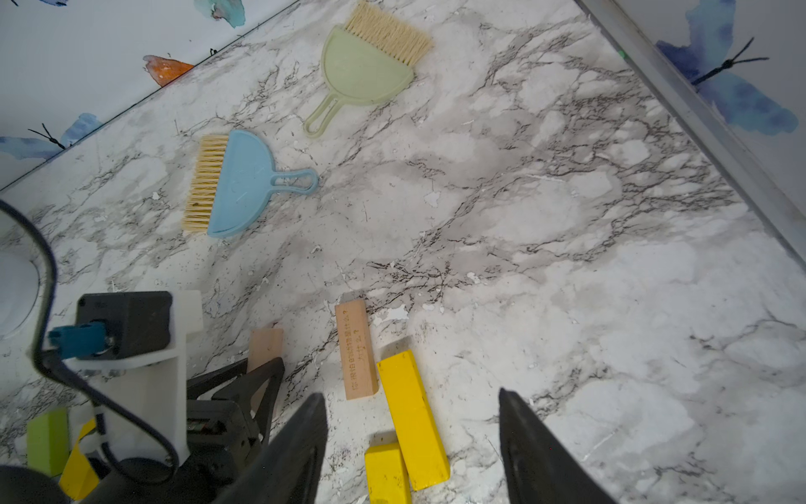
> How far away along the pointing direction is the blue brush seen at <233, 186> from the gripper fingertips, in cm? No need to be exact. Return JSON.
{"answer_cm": 25}
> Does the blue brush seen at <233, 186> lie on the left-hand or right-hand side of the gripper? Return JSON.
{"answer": "left"}
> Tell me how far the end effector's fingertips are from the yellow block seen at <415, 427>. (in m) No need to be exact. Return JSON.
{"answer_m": 0.15}
